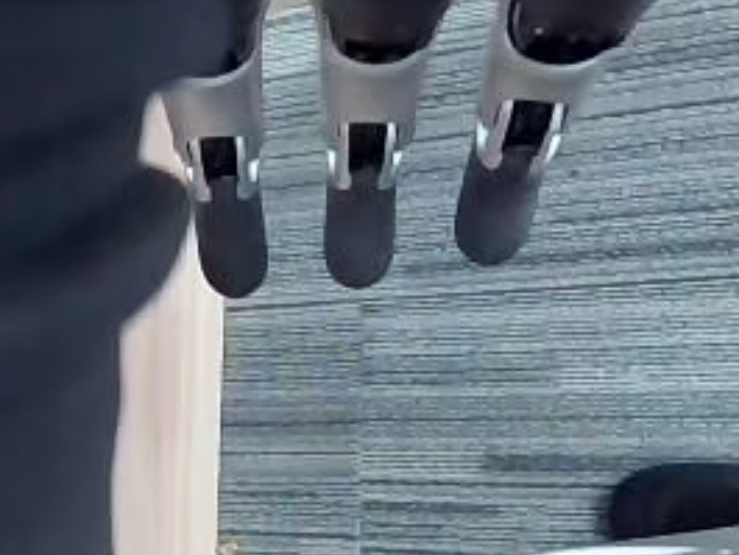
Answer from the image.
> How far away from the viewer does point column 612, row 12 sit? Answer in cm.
12.2
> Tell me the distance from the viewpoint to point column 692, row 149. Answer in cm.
60.5
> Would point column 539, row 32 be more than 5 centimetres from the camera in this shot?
yes
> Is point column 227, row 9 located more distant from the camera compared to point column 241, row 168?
no
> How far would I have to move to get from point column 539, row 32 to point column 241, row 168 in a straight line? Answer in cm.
5.1
